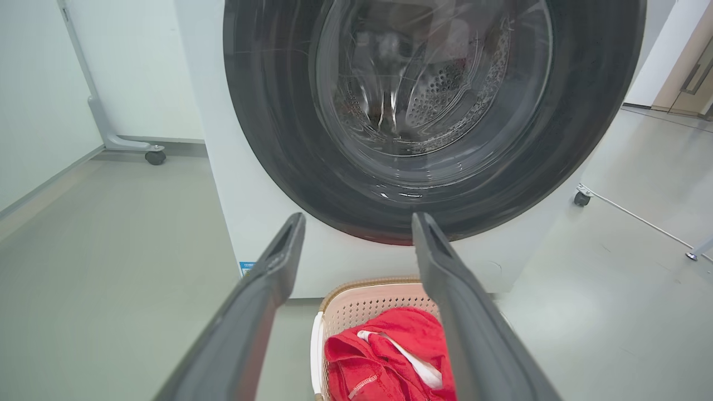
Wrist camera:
the spot at (418,161) camera distance: 440 millimetres.
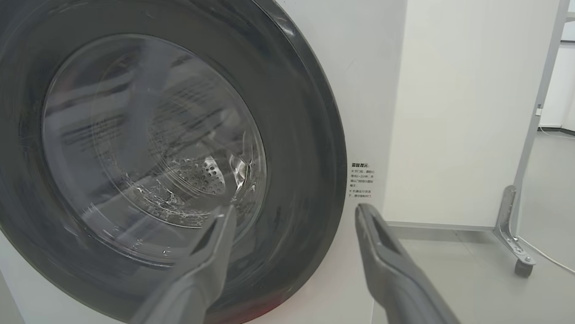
the spot at (462,209) camera distance: 1015 millimetres.
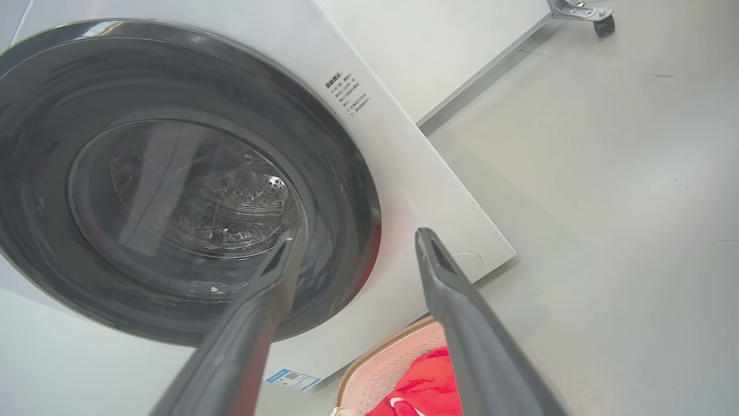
the spot at (97,116) camera distance: 292 millimetres.
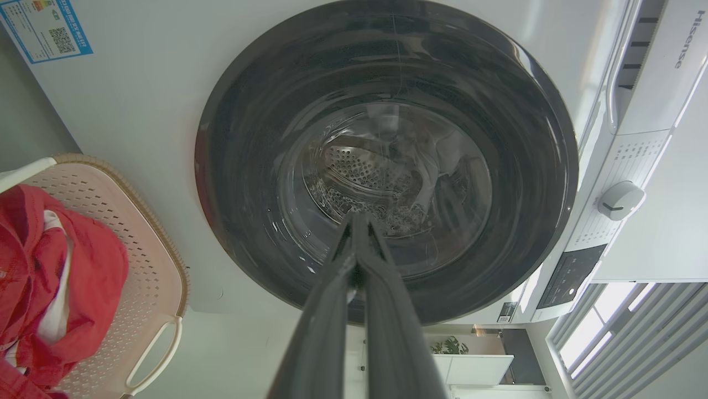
the spot at (215,182) camera distance: 391 millimetres.
